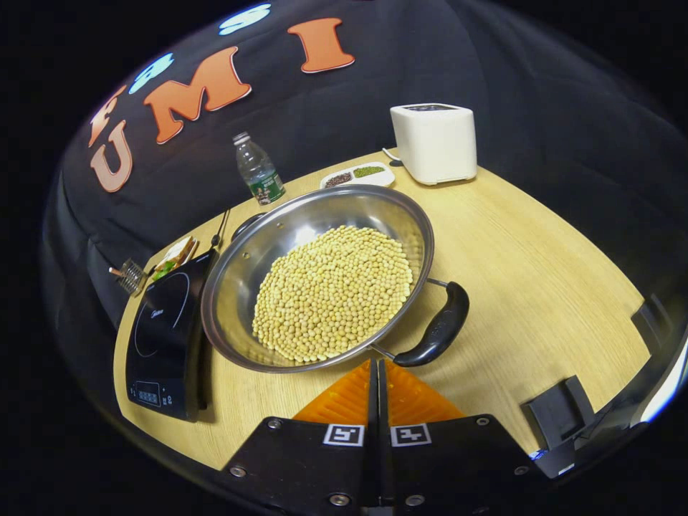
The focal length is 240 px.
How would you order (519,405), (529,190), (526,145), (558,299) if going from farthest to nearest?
1. (529,190)
2. (526,145)
3. (558,299)
4. (519,405)

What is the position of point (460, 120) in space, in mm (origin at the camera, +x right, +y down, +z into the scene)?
(173, -251, 267)

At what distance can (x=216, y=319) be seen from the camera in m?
0.215

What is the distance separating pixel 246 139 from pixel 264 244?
0.727 ft

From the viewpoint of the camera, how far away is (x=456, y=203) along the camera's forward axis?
1.056ft

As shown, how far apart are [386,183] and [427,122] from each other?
0.518 feet

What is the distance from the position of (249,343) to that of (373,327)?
13.1 cm

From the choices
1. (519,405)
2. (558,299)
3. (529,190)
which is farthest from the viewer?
(529,190)

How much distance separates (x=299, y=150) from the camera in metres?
0.640

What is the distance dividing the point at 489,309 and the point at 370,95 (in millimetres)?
727

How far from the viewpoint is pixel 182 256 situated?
0.474 metres

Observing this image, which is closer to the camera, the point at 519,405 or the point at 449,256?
the point at 519,405

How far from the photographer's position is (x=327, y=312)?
0.227m

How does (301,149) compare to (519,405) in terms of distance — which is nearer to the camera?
(519,405)

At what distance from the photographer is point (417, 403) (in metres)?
0.083

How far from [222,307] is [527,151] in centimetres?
93.3

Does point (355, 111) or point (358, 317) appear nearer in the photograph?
point (358, 317)

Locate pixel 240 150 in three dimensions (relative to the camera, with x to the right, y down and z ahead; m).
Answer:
(-0.190, -0.214, 0.336)

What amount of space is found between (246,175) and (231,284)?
22.7 cm

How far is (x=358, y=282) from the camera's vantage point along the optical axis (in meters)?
0.243

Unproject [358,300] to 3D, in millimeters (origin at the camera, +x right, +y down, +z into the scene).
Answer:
(14, 49, 227)

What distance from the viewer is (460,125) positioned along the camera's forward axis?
273 mm

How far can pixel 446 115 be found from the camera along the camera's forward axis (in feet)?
0.871
